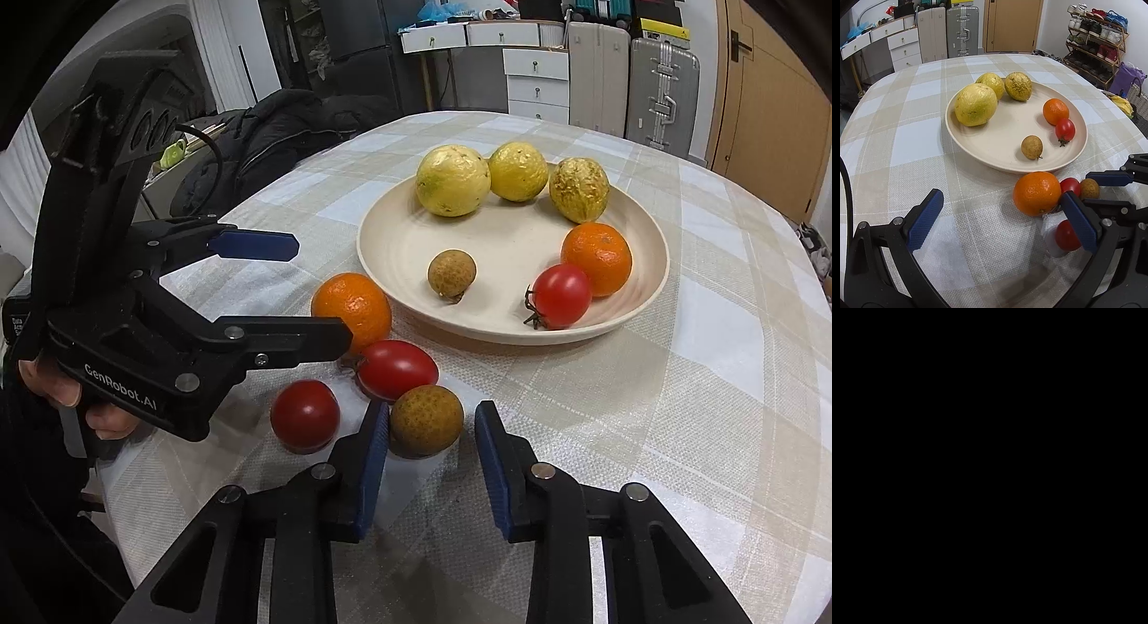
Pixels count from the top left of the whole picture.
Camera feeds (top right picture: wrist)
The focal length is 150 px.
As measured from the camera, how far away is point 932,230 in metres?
0.122

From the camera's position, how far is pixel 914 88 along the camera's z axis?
270 mm

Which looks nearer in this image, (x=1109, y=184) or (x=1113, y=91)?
(x=1109, y=184)

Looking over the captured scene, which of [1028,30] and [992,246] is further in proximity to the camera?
[1028,30]

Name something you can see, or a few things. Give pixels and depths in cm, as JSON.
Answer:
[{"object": "brown longan", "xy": [1089, 189], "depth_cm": 13.0}, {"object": "round tomato", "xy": [1066, 236], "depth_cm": 10.2}, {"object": "cream plate", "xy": [996, 151], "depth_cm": 18.0}, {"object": "shoe rack", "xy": [1096, 43], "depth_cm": 98.1}, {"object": "checked cloth", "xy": [910, 132], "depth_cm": 19.4}]

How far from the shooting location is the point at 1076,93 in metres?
0.312

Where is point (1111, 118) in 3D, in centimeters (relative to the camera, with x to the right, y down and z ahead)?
(28.5, -8.3, 26.4)

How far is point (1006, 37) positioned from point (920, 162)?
270.2 centimetres

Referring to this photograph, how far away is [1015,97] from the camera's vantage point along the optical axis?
241 millimetres

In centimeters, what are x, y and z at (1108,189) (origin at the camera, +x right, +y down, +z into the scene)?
(16.2, 5.4, 15.8)

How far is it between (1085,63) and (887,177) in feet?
6.749

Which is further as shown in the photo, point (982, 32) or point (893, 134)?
point (982, 32)

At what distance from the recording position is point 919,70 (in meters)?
0.339

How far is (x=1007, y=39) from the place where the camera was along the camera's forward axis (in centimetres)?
196.8

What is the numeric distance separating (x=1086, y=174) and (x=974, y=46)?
5.953 ft

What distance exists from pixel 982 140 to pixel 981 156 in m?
0.026

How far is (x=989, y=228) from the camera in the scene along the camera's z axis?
0.426 ft

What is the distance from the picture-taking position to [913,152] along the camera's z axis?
0.573 ft
